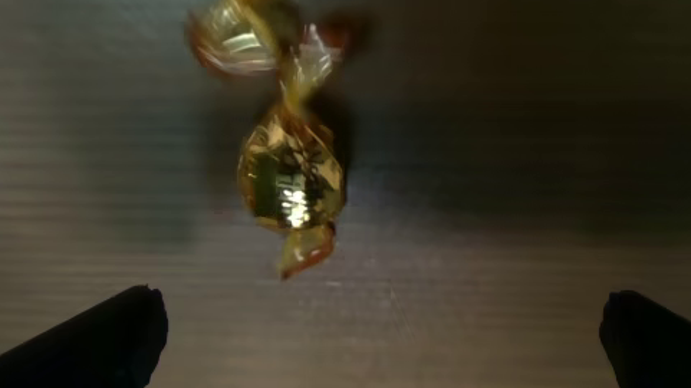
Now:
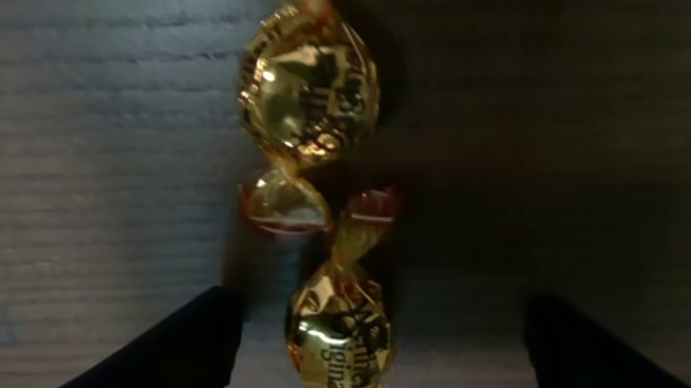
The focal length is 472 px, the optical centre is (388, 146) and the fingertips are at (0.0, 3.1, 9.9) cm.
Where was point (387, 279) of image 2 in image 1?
[341, 129]
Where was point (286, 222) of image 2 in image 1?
[235, 57]
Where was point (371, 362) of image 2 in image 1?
[319, 201]
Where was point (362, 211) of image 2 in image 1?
[309, 42]
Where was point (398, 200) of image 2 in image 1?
[347, 30]
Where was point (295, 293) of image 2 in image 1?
[246, 136]
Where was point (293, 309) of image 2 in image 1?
[243, 148]
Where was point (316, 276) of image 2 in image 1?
[267, 116]
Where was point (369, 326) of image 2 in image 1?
[318, 165]
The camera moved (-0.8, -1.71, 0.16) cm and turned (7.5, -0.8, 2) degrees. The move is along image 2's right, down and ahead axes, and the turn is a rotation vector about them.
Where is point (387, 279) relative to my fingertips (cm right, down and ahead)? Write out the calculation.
In image 1: (341, 129)
Lens distortion: small
With the camera's turn undone = (341, 129) rotated by (-7.5, 0.8, -2) degrees = (348, 192)
Shift in y = 192 - 279 = -87 px
Pixels from centre = 192 - 146 = 46 px
Depth = (focal length * move down - pixels from centre * move ahead) / shift = (472 * (-1.71) - 46 * 0.16) / (-87) = (-807.12 - 7.36) / (-87) = -814.48 / (-87) = 9.4 cm
Right of the camera = (x - centre x) * depth / focal length = (387 - 388) * 9.4 / 472 = 0.0 cm
Down from the camera = (y - centre y) * depth / focal length = (279 - 146) * 9.4 / 472 = 2.6 cm
Offset = (right, down, depth) - fingertips = (0.0, 2.6, 9.4) - (0.0, 3.1, 9.9) = (0.0, -0.5, -0.5) cm
Would the fingertips close on that exact spot? yes
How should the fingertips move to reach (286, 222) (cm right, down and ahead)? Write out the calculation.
In image 1: (235, 57)
Lens distortion: small
With the camera's turn undone = (235, 57) rotated by (-7.5, 0.8, -2) degrees = (243, 125)
Shift in y = 125 - 222 = -97 px
Pixels from centre = 125 - 146 = -21 px
Depth = (focal length * move down - pixels from centre * move ahead) / shift = (472 * (-1.71) - (-21) * 0.16) / (-97) = (-807.12 - (-3.36)) / (-97) = -803.76 / (-97) = 8.3 cm
Right of the camera = (x - centre x) * depth / focal length = (286 - 388) * 8.3 / 472 = -1.8 cm
Down from the camera = (y - centre y) * depth / focal length = (222 - 146) * 8.3 / 472 = 1.3 cm
Offset = (right, down, depth) - fingertips = (-1.8, 1.3, 8.3) - (0.0, 3.1, 9.9) = (-1.8, -1.8, -1.6) cm
Would the fingertips close on that exact spot? no
